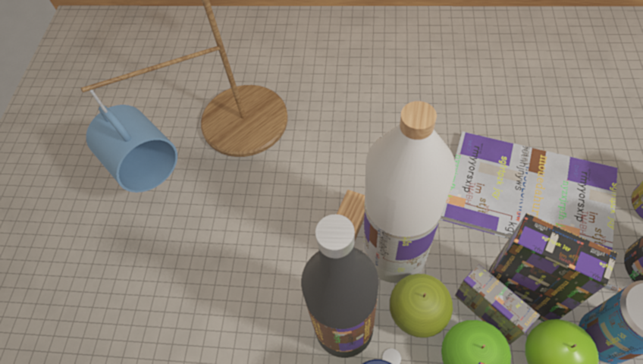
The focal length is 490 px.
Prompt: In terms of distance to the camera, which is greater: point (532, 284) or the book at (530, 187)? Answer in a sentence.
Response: Checking point (532, 284) against the book at (530, 187), the farther from the camera turns out to be the book at (530, 187).

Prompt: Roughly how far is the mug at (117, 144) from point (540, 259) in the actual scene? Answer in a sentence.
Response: Measured in 3D, the distance from the mug at (117, 144) to point (540, 259) is 52.0 centimeters.

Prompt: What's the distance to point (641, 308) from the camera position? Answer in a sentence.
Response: Point (641, 308) has a depth from the camera of 50.4 centimeters.

